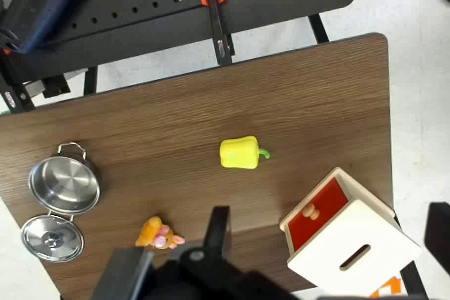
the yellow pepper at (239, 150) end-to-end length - 75 mm
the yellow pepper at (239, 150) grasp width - 47 mm
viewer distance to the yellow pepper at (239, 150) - 539 mm
